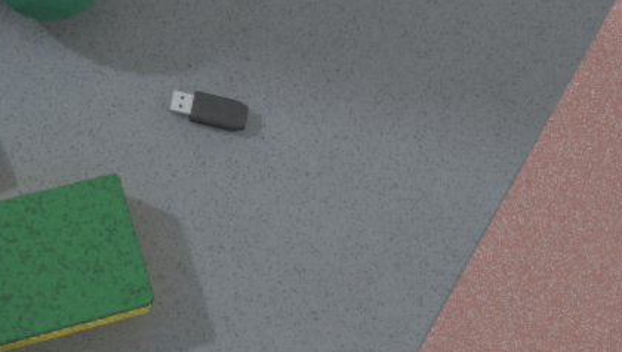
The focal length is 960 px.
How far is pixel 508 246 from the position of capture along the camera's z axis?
4.716 feet

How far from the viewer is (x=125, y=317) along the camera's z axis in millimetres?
496

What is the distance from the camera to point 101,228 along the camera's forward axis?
486mm

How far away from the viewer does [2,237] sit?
1.544ft

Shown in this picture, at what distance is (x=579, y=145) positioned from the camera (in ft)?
4.99

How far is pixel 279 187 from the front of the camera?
1.802 feet
